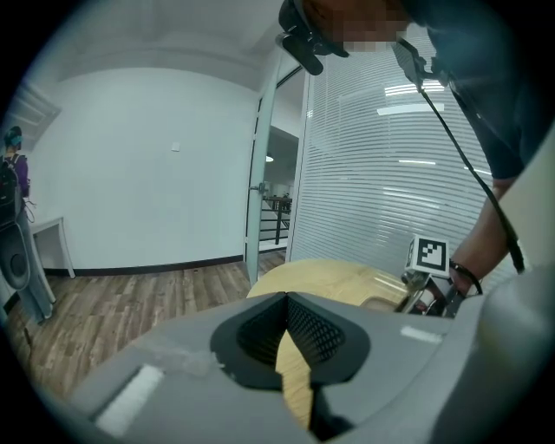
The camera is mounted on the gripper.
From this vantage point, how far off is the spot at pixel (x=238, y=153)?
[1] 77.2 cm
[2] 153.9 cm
2
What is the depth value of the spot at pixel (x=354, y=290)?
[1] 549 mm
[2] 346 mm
2
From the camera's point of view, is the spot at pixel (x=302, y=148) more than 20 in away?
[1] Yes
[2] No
1
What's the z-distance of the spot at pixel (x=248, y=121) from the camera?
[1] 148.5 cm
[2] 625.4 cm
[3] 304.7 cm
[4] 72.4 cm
1
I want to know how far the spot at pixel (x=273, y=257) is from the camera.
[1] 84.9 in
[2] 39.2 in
1
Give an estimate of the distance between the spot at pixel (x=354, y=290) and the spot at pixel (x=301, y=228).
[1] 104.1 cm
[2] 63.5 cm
2
